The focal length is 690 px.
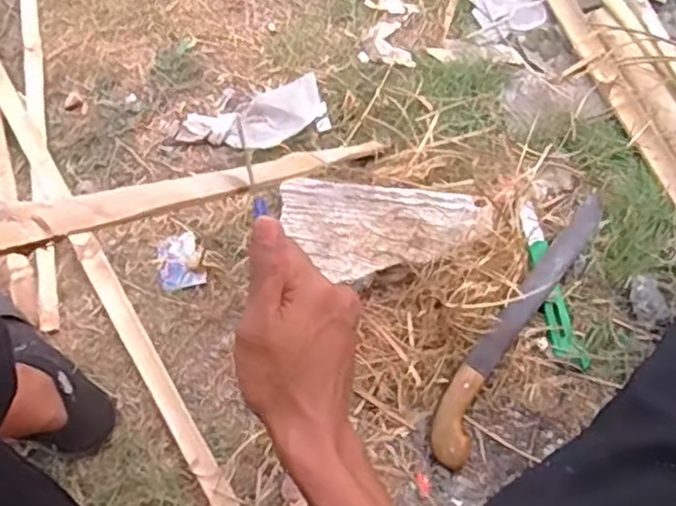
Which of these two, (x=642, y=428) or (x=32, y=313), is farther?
(x=32, y=313)

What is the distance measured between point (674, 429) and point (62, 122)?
0.733m

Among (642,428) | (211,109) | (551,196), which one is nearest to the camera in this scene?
(642,428)

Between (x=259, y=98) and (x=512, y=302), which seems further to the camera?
(x=259, y=98)

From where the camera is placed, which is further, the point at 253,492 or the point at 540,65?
the point at 540,65

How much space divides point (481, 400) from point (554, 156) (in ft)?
0.970

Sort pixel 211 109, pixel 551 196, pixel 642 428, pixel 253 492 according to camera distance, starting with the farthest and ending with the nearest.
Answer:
pixel 211 109
pixel 551 196
pixel 253 492
pixel 642 428

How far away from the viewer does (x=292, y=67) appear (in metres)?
0.842

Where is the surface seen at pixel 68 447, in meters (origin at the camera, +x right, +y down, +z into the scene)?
(-0.257, 0.186, 0.687)

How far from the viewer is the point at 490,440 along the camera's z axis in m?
0.696

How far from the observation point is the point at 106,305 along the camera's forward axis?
2.498 ft

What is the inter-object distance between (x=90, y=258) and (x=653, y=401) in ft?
1.903

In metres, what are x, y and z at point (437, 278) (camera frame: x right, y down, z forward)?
(0.101, 0.026, 0.695)

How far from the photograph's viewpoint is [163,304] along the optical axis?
0.760m

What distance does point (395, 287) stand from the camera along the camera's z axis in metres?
0.727

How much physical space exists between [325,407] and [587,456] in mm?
272

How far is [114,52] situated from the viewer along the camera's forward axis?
86.9cm

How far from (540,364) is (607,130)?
288 millimetres

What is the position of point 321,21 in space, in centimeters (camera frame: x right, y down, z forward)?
(-2.1, -29.7, 87.1)

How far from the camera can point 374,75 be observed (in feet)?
2.723

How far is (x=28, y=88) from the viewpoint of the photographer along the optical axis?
33.72 inches

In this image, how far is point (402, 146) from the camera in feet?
2.599

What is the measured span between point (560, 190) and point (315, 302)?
1.567ft
